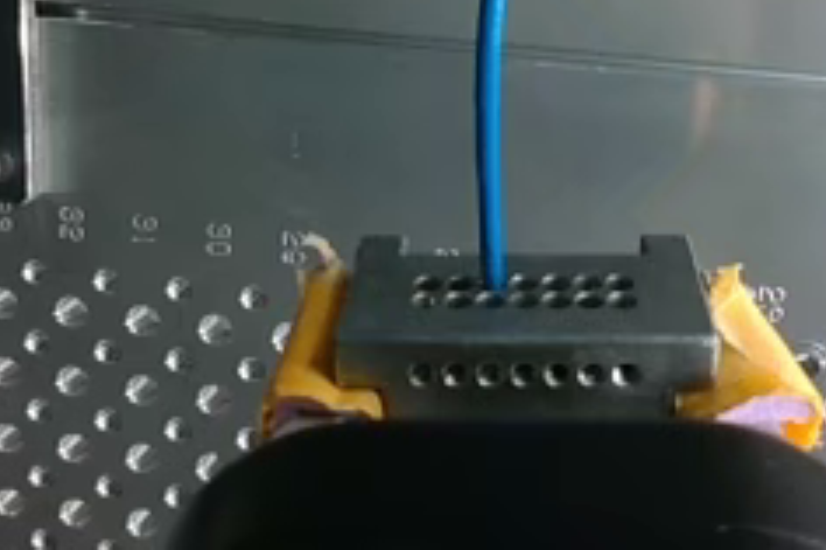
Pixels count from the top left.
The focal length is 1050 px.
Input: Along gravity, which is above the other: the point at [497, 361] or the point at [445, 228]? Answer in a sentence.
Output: Of the point at [497, 361] and the point at [445, 228], the point at [497, 361] is higher.
